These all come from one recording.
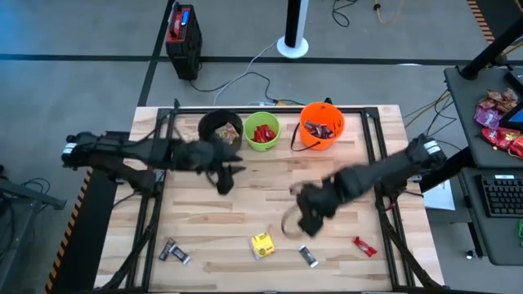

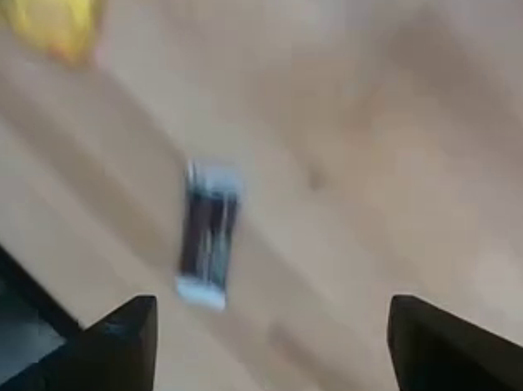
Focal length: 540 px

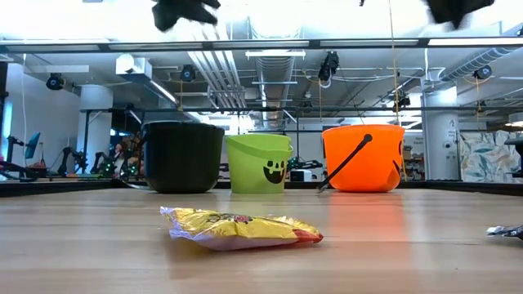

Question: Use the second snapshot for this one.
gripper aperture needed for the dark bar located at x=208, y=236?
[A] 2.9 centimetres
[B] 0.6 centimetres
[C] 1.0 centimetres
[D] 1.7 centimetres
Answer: A

